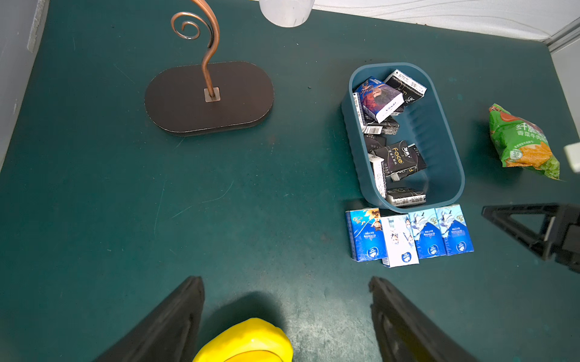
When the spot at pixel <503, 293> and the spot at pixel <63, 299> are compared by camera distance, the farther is the spot at pixel <503, 293>.
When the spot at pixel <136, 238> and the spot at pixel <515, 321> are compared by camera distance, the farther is the spot at pixel <515, 321>.
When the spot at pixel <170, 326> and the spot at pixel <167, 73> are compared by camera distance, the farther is the spot at pixel <167, 73>.
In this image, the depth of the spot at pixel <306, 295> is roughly 31.7 cm.
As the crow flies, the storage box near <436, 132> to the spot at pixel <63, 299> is 61.0 cm.
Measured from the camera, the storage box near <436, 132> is 34.8 cm away.
